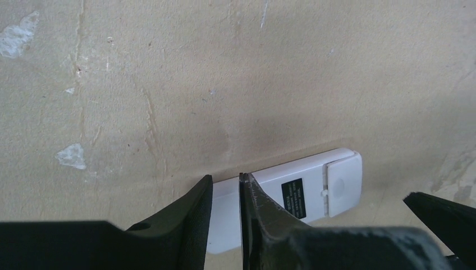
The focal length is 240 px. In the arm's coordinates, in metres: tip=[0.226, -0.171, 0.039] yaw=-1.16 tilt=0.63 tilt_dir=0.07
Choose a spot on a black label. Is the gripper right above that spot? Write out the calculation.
Black label: pixel (293, 191)
Where the gripper would land: (220, 159)
Offset right in the image: about 0.052 m
Offset up in the image: about -0.023 m
Image right, in the arm's axes = (cos(yaw), sin(yaw)) = (cos(-1.16), sin(-1.16)) = (0.399, -0.917)
Image up, in the arm's axes = (-sin(yaw), cos(yaw)) = (0.917, 0.399)
Move = offset right * image right + offset up * image up = 0.052 * (0.399, -0.917) + (-0.023) * (0.917, 0.399) = (0.000, -0.057) m
Goal = tip + move = (0.226, -0.171) + (0.000, -0.057) = (0.226, -0.228) m
Distance to move = sqrt(0.000^2 + (-0.057)^2) = 0.057 m
Lined up (within 0.02 m)? 0.057 >= 0.02, so no
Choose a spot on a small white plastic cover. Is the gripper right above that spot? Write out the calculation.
Small white plastic cover: pixel (344, 169)
Where the gripper would land: (220, 159)
Offset right in the image: about 0.094 m
Offset up in the image: about -0.008 m
Image right, in the arm's axes = (cos(yaw), sin(yaw)) = (cos(-1.16), sin(-1.16)) = (0.399, -0.917)
Image up, in the arm's axes = (-sin(yaw), cos(yaw)) = (0.917, 0.399)
Move = offset right * image right + offset up * image up = 0.094 * (0.399, -0.917) + (-0.008) * (0.917, 0.399) = (0.030, -0.089) m
Goal = tip + move = (0.226, -0.171) + (0.030, -0.089) = (0.256, -0.260) m
Distance to move = sqrt(0.030^2 + (-0.089)^2) = 0.094 m
Lined up (within 0.02 m)? 0.094 >= 0.02, so no
